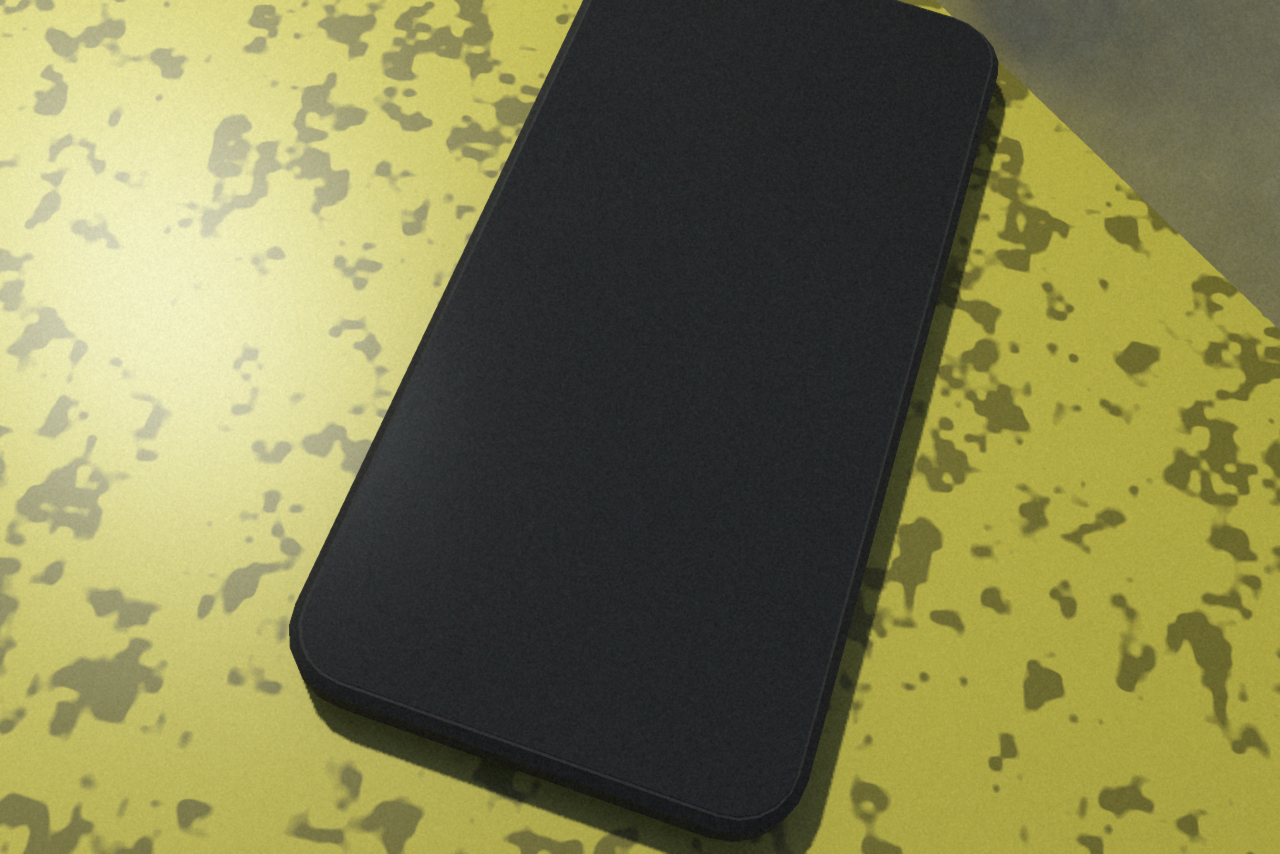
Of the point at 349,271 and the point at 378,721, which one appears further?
the point at 349,271

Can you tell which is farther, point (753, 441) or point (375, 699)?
point (753, 441)

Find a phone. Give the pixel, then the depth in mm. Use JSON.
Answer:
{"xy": [661, 407], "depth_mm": 213}

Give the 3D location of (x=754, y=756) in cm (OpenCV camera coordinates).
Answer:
(1.6, 4.5, 18.9)

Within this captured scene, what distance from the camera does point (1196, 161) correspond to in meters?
0.23

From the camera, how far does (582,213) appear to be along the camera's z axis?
22.8 cm

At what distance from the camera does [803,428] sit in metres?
0.21

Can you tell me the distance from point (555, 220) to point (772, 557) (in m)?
0.07

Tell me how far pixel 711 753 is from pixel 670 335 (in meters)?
0.07

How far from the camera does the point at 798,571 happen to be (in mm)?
202

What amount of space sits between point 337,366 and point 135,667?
2.16 inches

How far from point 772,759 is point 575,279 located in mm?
81

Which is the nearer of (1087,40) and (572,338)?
(572,338)

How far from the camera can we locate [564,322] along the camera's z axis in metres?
0.22

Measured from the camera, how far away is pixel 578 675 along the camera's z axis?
0.19 meters

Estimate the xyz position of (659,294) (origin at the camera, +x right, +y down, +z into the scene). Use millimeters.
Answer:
(3, -21, 222)

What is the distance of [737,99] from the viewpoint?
9.53 inches

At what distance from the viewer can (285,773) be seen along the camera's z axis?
191mm
